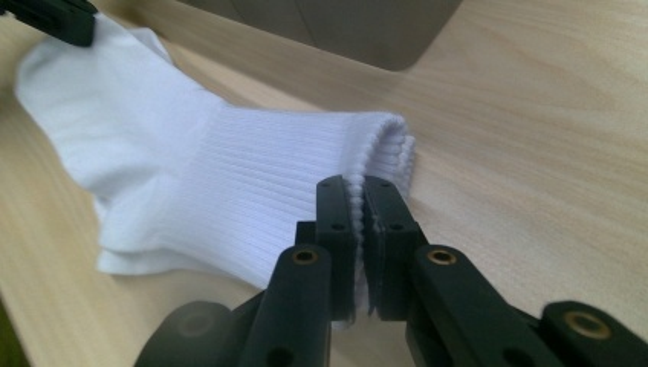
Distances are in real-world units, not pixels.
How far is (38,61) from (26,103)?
0.031m

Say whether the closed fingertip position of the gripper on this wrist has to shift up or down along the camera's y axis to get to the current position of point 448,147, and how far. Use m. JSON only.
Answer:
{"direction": "up", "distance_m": 0.022}

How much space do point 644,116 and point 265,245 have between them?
14.6cm

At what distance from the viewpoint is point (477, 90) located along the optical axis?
14.7cm

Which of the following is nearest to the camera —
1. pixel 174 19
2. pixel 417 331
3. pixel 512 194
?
pixel 417 331

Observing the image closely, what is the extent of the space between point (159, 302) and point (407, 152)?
0.422ft

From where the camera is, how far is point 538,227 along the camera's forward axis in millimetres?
118

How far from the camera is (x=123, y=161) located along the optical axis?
0.177m

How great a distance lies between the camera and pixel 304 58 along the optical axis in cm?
18.6

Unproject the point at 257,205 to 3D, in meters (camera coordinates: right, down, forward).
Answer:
(-0.025, 0.009, 0.128)

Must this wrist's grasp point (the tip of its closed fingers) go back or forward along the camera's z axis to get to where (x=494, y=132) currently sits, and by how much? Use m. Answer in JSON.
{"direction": "forward", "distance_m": 0.025}

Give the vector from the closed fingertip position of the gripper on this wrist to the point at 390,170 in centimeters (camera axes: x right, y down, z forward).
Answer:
(1.5, -1.1, 0.5)

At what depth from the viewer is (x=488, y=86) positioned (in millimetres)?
147

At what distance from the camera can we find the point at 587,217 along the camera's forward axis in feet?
0.376

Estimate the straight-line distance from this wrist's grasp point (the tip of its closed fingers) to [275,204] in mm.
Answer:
29

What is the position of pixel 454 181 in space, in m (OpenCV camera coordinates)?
(0.053, -0.001, 0.134)

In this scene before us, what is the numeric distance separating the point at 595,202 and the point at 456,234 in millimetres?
48

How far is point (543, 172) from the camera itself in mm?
125

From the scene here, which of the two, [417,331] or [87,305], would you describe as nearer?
[417,331]

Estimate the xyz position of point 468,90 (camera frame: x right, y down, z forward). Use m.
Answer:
(0.065, -0.041, 0.149)

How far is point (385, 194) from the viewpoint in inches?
3.59

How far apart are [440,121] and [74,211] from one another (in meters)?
0.207

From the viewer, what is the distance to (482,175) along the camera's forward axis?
132mm

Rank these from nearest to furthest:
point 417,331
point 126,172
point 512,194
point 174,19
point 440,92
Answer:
point 417,331 → point 512,194 → point 440,92 → point 126,172 → point 174,19

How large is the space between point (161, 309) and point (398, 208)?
0.409ft

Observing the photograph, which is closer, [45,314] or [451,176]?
[451,176]

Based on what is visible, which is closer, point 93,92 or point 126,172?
point 126,172
